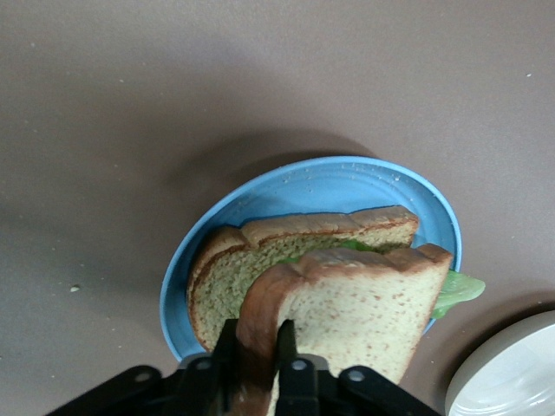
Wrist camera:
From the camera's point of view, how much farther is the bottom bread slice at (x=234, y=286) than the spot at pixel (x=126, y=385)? 0.096 metres.
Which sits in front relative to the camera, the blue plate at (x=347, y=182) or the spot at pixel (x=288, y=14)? The spot at pixel (x=288, y=14).
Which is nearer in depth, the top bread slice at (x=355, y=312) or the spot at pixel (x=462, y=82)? The top bread slice at (x=355, y=312).
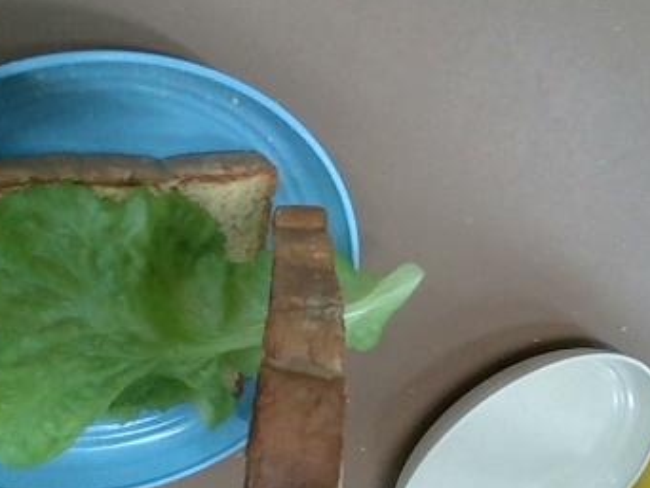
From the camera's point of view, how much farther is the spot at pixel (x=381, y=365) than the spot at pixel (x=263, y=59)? 0.109 metres.
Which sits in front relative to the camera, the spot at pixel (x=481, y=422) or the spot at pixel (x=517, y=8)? The spot at pixel (x=517, y=8).
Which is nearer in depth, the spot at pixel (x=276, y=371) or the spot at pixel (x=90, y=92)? The spot at pixel (x=276, y=371).
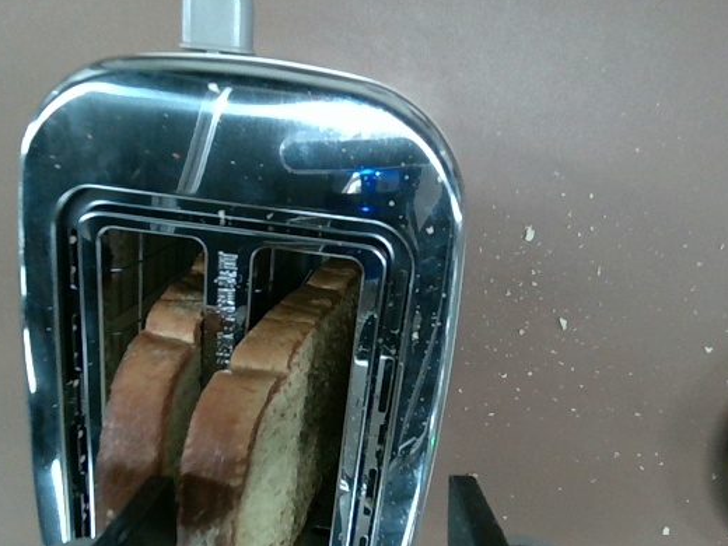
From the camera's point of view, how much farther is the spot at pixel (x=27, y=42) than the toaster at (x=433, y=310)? 0.160 metres.
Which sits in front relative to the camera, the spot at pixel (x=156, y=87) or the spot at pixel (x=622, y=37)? The spot at pixel (x=156, y=87).
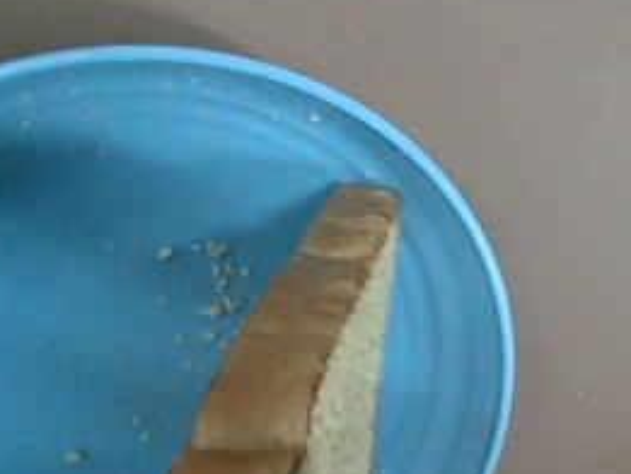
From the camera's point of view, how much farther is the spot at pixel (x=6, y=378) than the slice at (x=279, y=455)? 0.116 metres.
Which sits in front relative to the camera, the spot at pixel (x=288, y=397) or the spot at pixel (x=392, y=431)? The spot at pixel (x=288, y=397).
